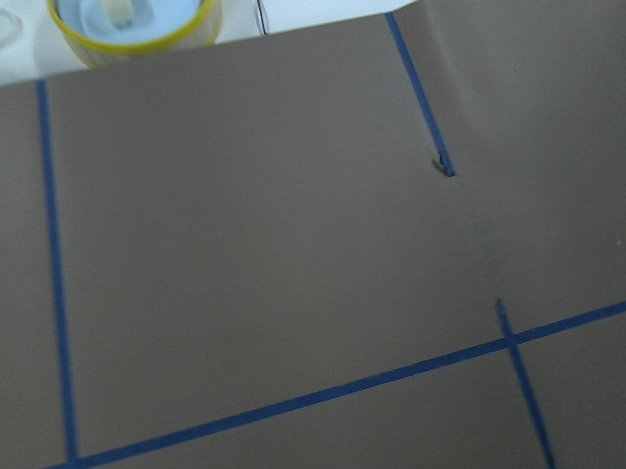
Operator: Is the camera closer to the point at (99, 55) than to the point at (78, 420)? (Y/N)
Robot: N
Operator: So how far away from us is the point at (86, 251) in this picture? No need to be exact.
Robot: Its depth is about 426 mm.
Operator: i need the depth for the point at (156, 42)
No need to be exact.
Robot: Close to 499 mm.
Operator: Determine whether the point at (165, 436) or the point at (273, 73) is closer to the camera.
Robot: The point at (165, 436) is the nearer one.
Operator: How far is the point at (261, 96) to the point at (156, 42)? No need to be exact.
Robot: It's about 133 mm.
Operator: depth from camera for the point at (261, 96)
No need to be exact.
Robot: I'd say 486 mm.
